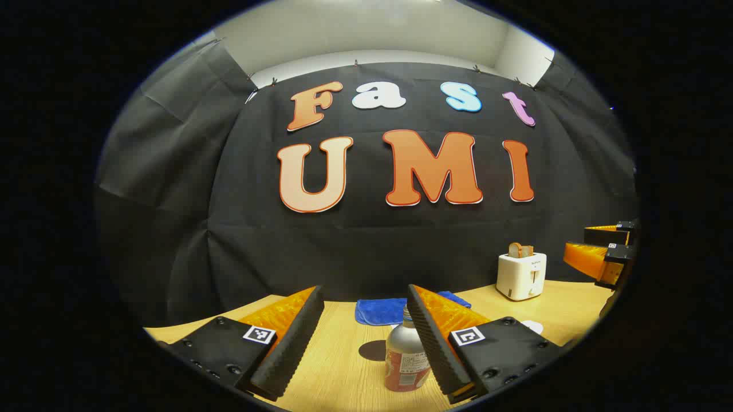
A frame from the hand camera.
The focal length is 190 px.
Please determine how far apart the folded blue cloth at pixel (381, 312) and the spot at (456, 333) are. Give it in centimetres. 47.6 cm or so.
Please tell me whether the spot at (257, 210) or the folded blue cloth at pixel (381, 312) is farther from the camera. The spot at (257, 210), it's more distant.
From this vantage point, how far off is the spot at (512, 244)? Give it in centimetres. I'd say 49.3 cm.
